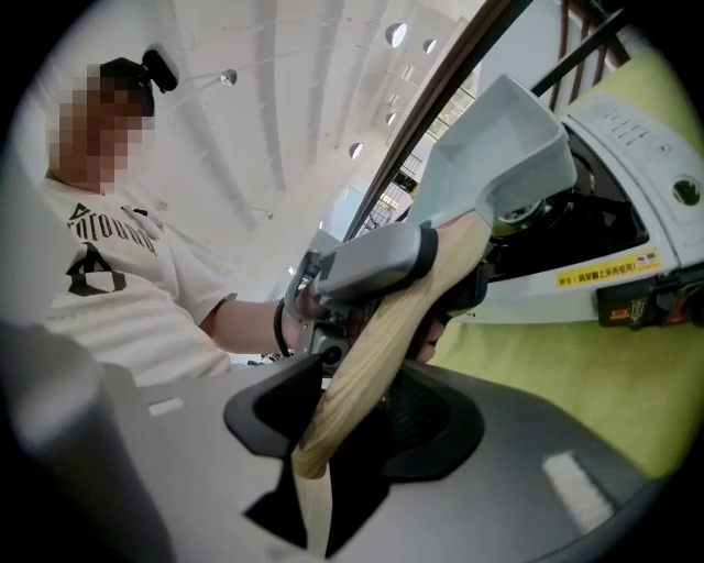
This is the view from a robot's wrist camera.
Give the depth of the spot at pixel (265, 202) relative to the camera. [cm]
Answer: 406.1 cm
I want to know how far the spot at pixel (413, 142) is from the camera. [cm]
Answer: 49.9 cm
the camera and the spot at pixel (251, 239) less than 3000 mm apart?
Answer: No
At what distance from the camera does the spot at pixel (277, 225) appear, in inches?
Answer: 181.1 in
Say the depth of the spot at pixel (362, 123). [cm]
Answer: 538.2 cm
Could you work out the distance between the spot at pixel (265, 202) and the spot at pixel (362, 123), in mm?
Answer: 5235 mm
